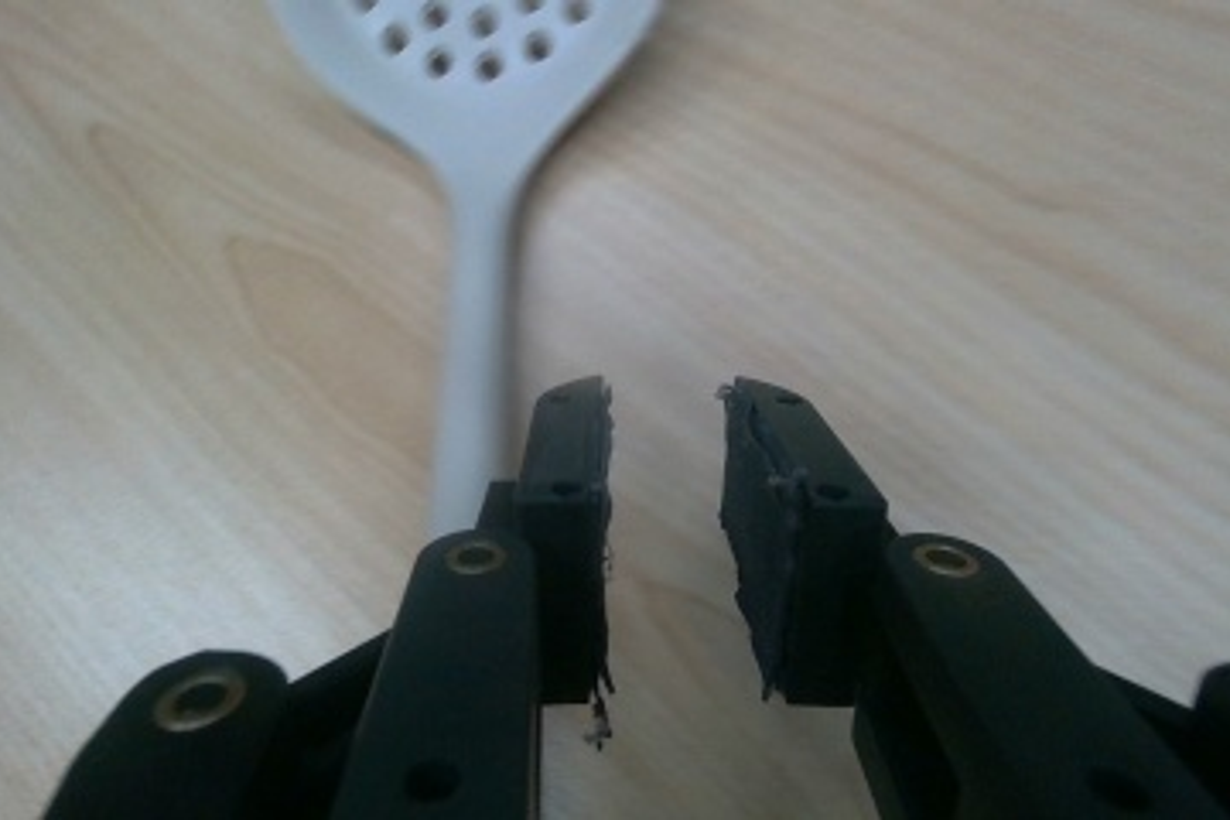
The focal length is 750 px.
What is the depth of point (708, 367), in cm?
15.9
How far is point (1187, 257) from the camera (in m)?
0.165
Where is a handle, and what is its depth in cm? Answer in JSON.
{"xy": [469, 456], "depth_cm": 14.6}
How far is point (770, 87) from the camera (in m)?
0.190
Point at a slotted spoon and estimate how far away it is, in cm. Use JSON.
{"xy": [469, 76], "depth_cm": 18.6}
